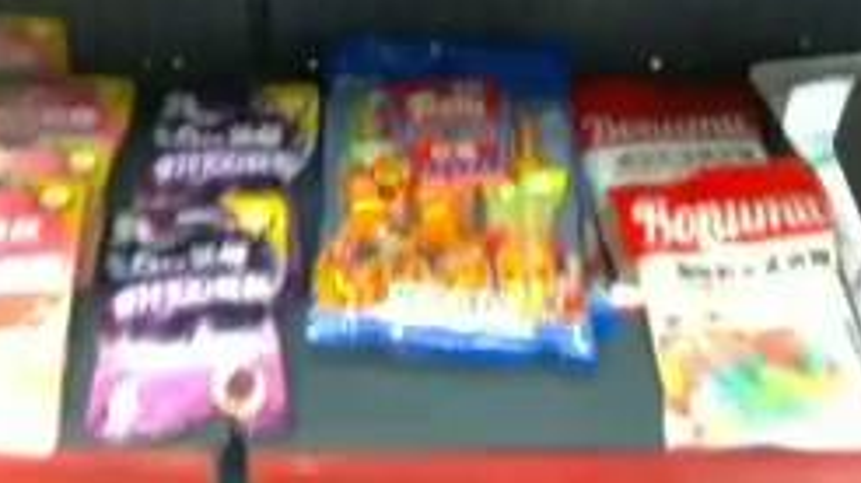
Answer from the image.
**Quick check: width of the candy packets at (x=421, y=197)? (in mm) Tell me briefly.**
To fit around the candy packets at (x=421, y=197), the fingers should spread 157 mm.

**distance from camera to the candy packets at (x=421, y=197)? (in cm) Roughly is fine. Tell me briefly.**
From the viewpoint of this photo, the candy packets at (x=421, y=197) is 69 cm away.

